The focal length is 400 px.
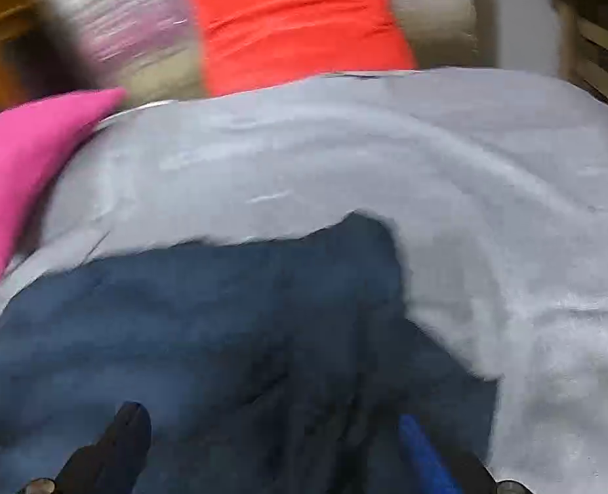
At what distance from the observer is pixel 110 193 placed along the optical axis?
0.54 meters

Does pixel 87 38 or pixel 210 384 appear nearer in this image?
pixel 210 384

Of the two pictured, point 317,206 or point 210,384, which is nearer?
point 210,384

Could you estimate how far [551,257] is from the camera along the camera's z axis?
25.3cm

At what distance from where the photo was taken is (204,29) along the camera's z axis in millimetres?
754

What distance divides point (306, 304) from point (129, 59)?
3.165 ft

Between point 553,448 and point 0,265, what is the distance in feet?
2.15

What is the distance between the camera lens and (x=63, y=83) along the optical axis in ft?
2.94

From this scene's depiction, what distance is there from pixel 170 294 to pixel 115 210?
0.36 metres

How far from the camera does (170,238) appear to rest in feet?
1.34

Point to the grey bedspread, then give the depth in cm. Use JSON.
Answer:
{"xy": [590, 264], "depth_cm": 23.8}

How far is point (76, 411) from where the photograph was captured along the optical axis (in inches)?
6.97

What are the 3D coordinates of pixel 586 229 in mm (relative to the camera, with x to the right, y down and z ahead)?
(221, -21, 261)

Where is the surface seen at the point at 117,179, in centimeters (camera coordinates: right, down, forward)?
(-27.1, -10.6, 54.5)

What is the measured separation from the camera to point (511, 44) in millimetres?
783

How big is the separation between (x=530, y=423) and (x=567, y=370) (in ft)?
0.14

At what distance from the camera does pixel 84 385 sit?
0.19 m

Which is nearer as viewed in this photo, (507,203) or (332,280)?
(332,280)
